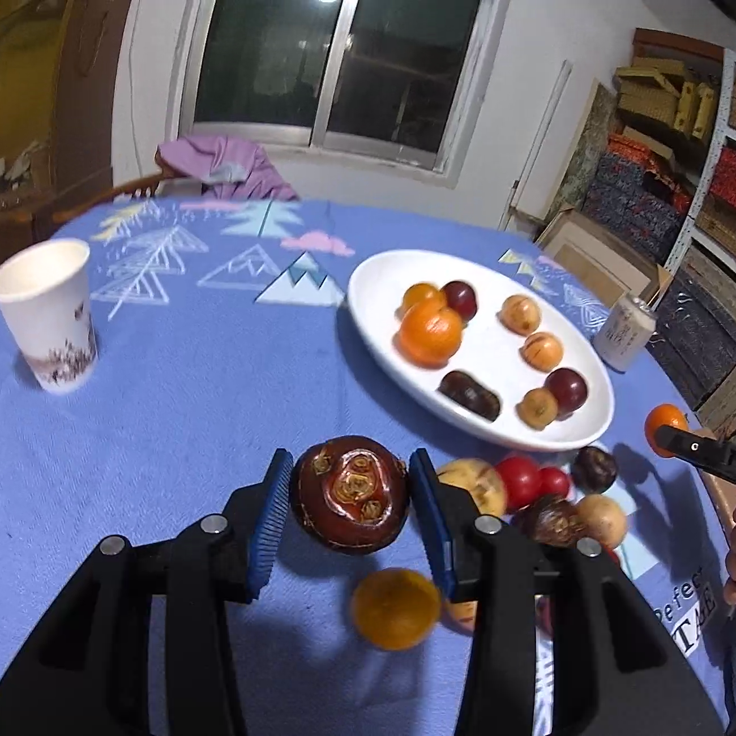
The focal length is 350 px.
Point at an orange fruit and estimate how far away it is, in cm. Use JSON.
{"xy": [394, 607], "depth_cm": 11.0}
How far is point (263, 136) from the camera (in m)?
1.11
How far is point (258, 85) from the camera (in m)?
0.97
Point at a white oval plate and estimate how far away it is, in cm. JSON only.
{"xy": [488, 356], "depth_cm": 28.9}
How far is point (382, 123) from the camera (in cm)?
114.3
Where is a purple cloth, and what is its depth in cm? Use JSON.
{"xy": [234, 167], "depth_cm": 82.6}
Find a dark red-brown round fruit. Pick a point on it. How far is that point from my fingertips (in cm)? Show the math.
Where the fingertips would meet: at (348, 463), depth ≈ 13.1 cm
Dark red-brown round fruit: at (460, 295), depth ≈ 28.7 cm
Forward = object depth - fingertip depth = 28.7 - 13.1 = 15.6 cm
Right of the fingertips ≈ 9.7 cm
Down from the fingertips ≈ -10.2 cm
Straight-line distance = √(forward² + right² + down²) = √(15.6² + 9.7² + (-10.2)²) = 21.0 cm
